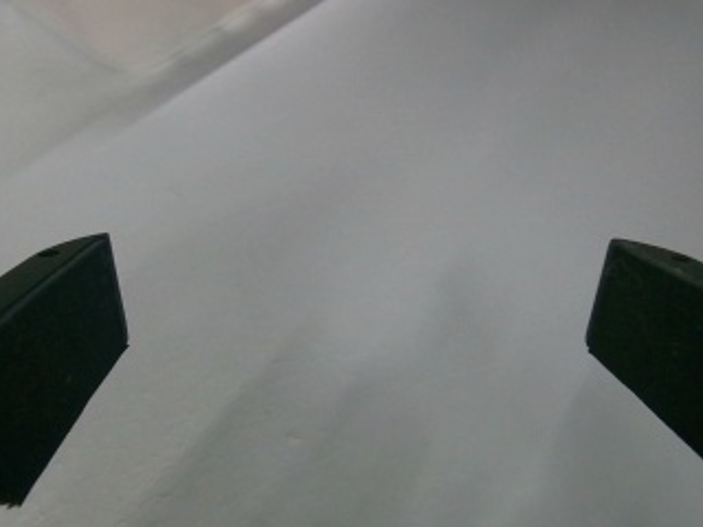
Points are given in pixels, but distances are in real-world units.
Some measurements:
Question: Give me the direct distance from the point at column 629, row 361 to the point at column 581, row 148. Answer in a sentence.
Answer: It's about 12.5 centimetres.

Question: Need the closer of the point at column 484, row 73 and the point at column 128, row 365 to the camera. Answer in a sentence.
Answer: I'd say the point at column 128, row 365.

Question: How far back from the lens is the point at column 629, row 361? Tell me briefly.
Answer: Depth: 7.8 centimetres.

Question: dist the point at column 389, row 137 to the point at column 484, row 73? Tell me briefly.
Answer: Roughly 5.7 centimetres.

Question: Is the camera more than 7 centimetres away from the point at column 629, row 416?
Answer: yes

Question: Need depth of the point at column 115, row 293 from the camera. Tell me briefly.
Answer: About 8.6 centimetres from the camera.

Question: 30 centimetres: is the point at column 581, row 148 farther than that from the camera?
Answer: no

